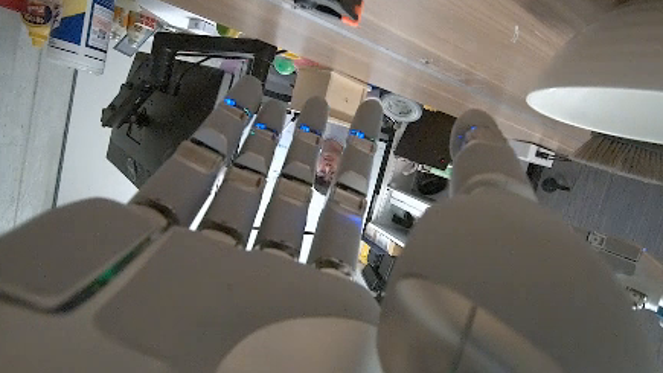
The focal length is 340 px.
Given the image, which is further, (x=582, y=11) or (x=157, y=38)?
(x=157, y=38)

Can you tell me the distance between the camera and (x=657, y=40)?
0.16m

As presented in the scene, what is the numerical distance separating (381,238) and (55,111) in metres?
2.20

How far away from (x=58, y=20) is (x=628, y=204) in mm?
2425

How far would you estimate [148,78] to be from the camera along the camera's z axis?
75.1cm

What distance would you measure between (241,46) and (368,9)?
433mm

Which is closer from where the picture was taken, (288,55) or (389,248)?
(288,55)

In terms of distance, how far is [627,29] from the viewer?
0.567ft

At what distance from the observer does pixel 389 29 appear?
38.0 centimetres

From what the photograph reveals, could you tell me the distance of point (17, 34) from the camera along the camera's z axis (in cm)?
98.3

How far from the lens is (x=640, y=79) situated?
6.32 inches

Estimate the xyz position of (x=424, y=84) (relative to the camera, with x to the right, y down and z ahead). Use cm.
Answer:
(17.1, -17.4, 61.2)

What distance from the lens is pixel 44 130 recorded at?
4.981ft

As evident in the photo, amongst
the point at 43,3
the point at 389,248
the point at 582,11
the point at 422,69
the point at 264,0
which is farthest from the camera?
the point at 389,248

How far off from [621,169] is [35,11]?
4.383 feet

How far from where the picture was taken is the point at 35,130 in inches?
53.38

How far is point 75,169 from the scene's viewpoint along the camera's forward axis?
6.680 ft

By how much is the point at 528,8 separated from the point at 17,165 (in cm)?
160.4

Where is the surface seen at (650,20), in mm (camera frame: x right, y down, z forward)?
(163, -79, 168)

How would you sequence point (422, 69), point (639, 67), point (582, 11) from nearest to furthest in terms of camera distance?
1. point (639, 67)
2. point (582, 11)
3. point (422, 69)

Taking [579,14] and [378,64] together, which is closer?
[579,14]

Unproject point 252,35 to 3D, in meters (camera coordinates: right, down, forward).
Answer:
(-0.142, -0.252, 0.602)

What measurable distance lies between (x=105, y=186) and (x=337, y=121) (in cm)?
193.6
